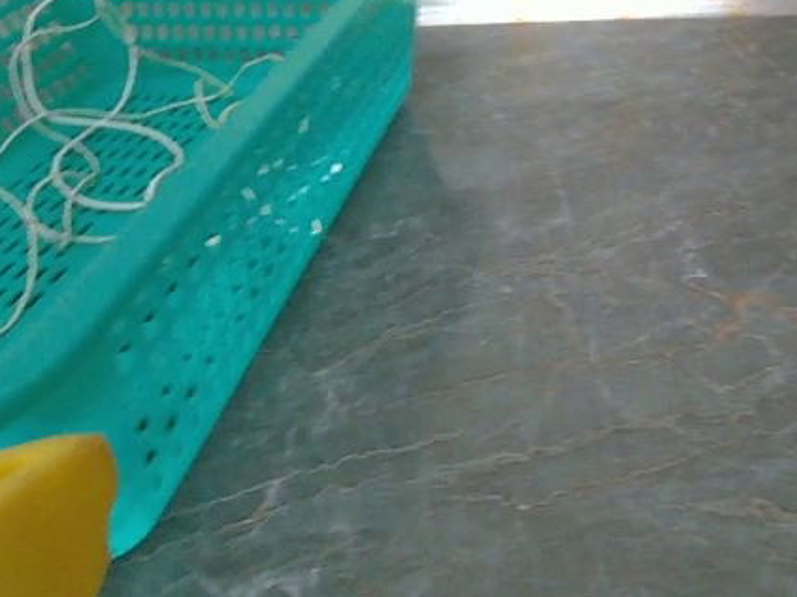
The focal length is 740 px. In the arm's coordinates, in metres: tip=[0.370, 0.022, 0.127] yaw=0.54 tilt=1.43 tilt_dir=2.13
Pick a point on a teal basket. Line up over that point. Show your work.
Teal basket: at (255, 258)
Going straight down, the gripper lands: below the image
Gap right in the image ≈ -0.081 m
Gap up in the image ≈ 0.127 m
Image right, in the arm's axes = (cos(yaw), sin(yaw)) = (cos(0.54), sin(0.54)) = (0.858, 0.514)
Image up, in the arm's axes = (-sin(yaw), cos(yaw)) = (-0.514, 0.858)
Move = gap right · image right + gap up · image up = -0.081 · (0.858, 0.514) + 0.127 · (-0.514, 0.858) = (-0.135, 0.067) m
Target = tip + move = (0.370, 0.022) + (-0.135, 0.067) = (0.235, 0.089) m
Length of the move = √((-0.135)² + 0.067²) = 0.151 m
Lined up before moving (within 0.02 m)? 0.151 ≥ 0.02, so no
